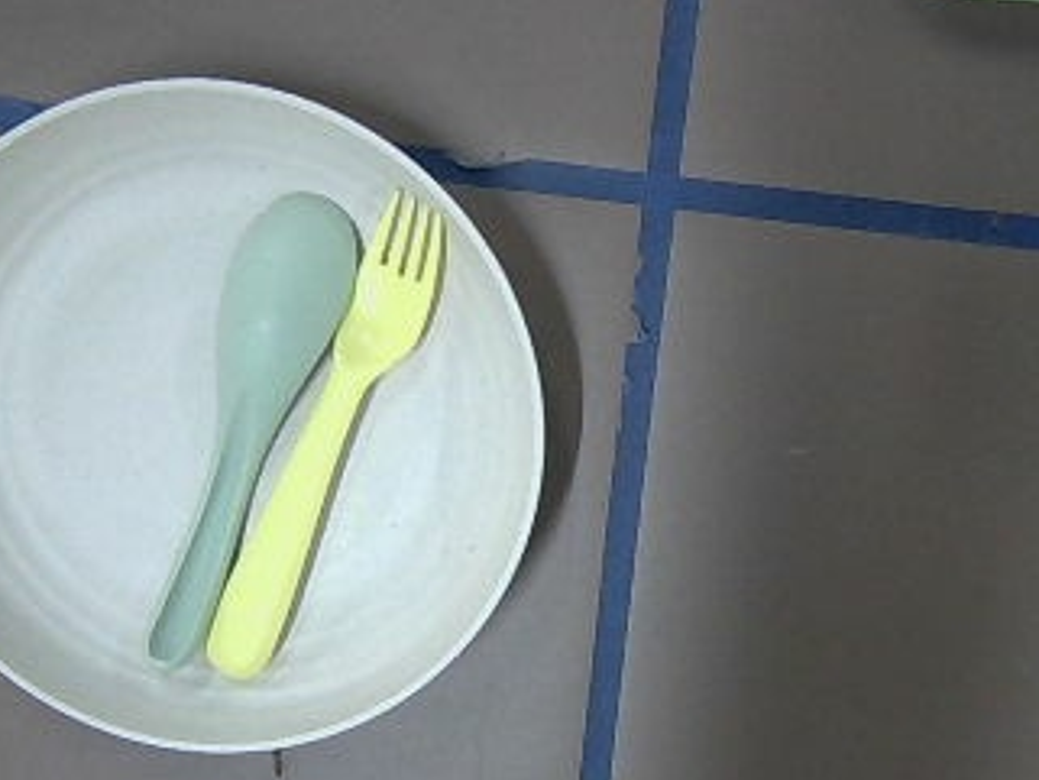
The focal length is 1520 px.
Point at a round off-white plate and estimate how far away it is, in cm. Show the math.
Position in the image: (43, 393)
Edge pixels: (207, 82), (207, 749)
Span in the image = 749 - 82 = 667 px
Actual span ≈ 19.6 cm
Distance from the camera = focal length · actual span / span in the image = 1520 · 19.6 / 667 = 44.7 cm
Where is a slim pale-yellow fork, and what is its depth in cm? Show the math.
Position in the image: (402, 267)
Edge pixels: (234, 674), (430, 208)
Span in the image = √((430 - 234)² + (674 - 208)²) = 506 px
Actual span ≈ 15.5 cm
Distance from the camera = focal length · actual span / span in the image = 1520 · 15.5 / 506 = 46.6 cm
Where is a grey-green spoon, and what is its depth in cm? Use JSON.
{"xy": [286, 296], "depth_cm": 44.5}
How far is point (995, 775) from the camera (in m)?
0.481
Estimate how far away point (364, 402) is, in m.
0.463
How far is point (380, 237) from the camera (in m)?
0.449
